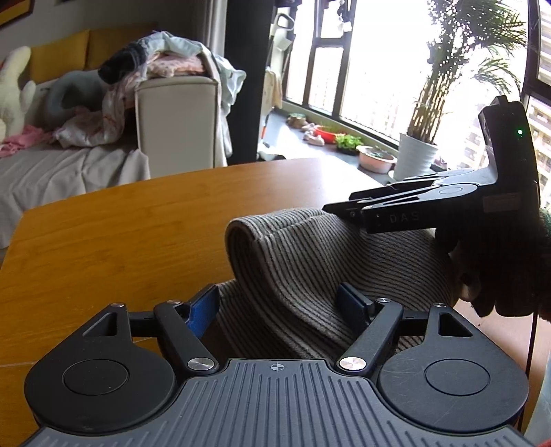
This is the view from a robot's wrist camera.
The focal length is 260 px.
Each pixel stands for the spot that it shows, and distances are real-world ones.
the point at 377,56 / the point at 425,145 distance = 129.2 centimeters
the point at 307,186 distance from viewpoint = 38.3 centimeters
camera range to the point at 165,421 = 3.8 centimeters
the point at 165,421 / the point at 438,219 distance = 16.4 centimeters
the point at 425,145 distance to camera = 146.0 centimeters
